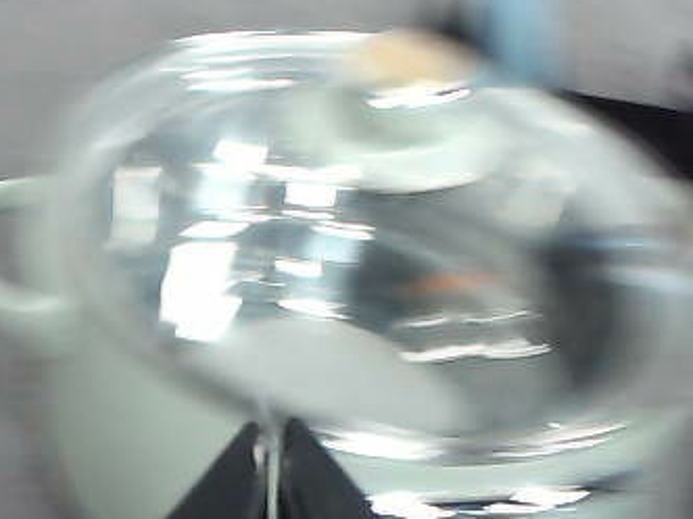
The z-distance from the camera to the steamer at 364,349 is 40.4 cm.
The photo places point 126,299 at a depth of 29.1 cm.
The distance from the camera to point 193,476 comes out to 29.0 cm.
